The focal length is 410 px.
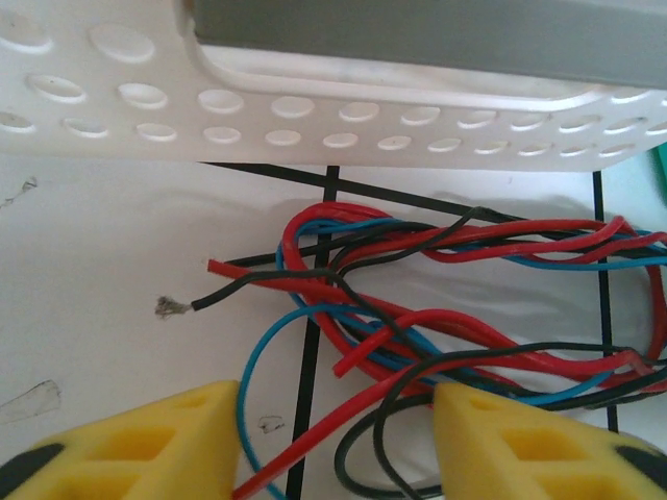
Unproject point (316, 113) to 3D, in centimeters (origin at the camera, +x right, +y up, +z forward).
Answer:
(-0.3, 3.0, 8.9)

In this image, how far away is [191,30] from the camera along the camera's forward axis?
0.198ft

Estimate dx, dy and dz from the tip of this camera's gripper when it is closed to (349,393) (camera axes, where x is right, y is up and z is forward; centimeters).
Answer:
(0.4, -0.4, 1.9)

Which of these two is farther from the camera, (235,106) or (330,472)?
(330,472)

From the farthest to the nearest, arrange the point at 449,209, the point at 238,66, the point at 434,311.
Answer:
the point at 449,209
the point at 434,311
the point at 238,66

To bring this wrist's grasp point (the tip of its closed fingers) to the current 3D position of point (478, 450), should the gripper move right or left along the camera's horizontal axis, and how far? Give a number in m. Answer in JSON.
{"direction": "right", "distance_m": 0.023}

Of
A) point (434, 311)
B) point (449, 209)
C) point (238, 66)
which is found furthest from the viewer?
point (449, 209)

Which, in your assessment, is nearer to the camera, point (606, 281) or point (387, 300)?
point (387, 300)

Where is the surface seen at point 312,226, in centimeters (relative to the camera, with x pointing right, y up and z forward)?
(-0.6, 0.8, 12.0)

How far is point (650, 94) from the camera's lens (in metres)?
0.090

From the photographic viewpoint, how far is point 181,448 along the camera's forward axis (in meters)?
0.064

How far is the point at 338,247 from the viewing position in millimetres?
121

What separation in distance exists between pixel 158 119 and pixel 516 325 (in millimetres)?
116

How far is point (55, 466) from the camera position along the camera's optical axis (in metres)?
0.060

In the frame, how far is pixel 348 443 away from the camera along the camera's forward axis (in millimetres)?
107

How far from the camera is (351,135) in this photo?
102 millimetres

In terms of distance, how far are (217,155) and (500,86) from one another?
72mm

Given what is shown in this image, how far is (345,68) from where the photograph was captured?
0.072m

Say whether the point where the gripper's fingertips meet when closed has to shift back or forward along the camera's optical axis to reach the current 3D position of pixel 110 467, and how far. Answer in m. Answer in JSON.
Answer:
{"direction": "back", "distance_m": 0.034}

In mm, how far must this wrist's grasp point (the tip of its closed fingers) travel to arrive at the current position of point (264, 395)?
24

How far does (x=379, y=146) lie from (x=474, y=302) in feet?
0.187

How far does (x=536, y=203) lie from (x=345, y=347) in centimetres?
8.7

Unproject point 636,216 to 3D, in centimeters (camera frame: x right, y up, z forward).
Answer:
(11.3, 1.3, 15.1)

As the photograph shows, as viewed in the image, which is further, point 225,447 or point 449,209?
point 449,209

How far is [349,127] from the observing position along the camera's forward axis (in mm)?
97

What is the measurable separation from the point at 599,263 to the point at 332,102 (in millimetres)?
112

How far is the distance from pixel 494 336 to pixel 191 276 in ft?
0.269
